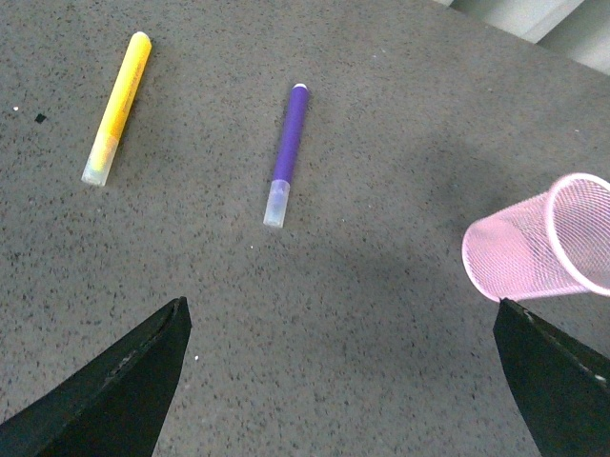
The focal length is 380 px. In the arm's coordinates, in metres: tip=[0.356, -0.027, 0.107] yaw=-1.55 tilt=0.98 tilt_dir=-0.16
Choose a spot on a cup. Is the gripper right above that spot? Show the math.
Cup: at (540, 251)
Where the gripper would land: (244, 370)
Offset right in the image ≈ 0.184 m
Offset up in the image ≈ 0.075 m
Image right, in the arm's axes = (cos(yaw), sin(yaw)) = (cos(-1.55), sin(-1.55)) = (0.021, -1.000)
Image up, in the arm's axes = (-sin(yaw), cos(yaw)) = (1.000, 0.021)
Move = offset right * image right + offset up * image up = 0.184 * (0.021, -1.000) + 0.075 * (1.000, 0.021) = (0.079, -0.182) m
Target = tip + move = (0.356, -0.027) + (0.079, -0.182) = (0.435, -0.209) m
Length of the move = sqrt(0.079^2 + (-0.182)^2) = 0.198 m
Lined up (within 0.02 m)? 0.198 >= 0.02, so no
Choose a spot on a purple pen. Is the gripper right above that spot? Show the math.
Purple pen: at (288, 153)
Where the gripper would land: (244, 370)
Offset right in the image ≈ 0.018 m
Offset up in the image ≈ 0.165 m
Image right, in the arm's axes = (cos(yaw), sin(yaw)) = (cos(-1.55), sin(-1.55)) = (0.021, -1.000)
Image up, in the arm's axes = (-sin(yaw), cos(yaw)) = (1.000, 0.021)
Move = offset right * image right + offset up * image up = 0.018 * (0.021, -1.000) + 0.165 * (1.000, 0.021) = (0.165, -0.015) m
Target = tip + move = (0.356, -0.027) + (0.165, -0.015) = (0.521, -0.042) m
Length of the move = sqrt(0.165^2 + (-0.015)^2) = 0.166 m
Lined up (within 0.02 m)? 0.166 >= 0.02, so no
